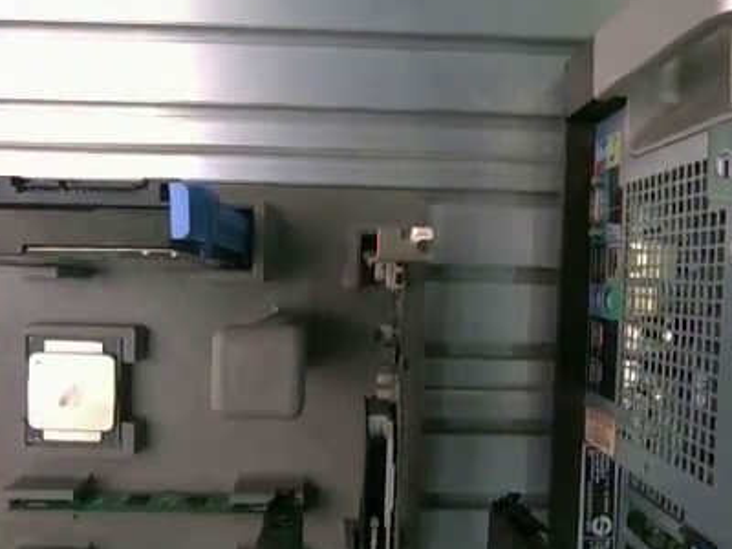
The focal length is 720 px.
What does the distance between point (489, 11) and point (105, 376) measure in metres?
0.27

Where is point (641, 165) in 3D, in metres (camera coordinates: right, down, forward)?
(0.116, -0.046, 0.304)

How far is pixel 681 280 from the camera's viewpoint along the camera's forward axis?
264 millimetres

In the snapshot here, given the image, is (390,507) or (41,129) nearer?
(390,507)

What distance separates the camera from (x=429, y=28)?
0.38m

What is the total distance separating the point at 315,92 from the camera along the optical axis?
1.227ft

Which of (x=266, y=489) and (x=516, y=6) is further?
(x=516, y=6)

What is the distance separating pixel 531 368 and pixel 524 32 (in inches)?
6.87

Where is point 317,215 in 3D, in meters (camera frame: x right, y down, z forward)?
(-0.025, -0.030, 0.369)

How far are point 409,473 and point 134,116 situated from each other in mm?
233

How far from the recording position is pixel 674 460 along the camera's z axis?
10.38 inches

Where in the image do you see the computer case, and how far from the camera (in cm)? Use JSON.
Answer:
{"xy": [696, 313], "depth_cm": 25.2}

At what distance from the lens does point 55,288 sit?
1.191 ft

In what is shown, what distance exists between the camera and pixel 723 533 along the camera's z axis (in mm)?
227

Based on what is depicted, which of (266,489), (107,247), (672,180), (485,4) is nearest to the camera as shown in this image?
(107,247)

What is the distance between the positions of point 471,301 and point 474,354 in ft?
0.09

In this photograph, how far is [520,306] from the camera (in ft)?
1.23

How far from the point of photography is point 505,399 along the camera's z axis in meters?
0.38
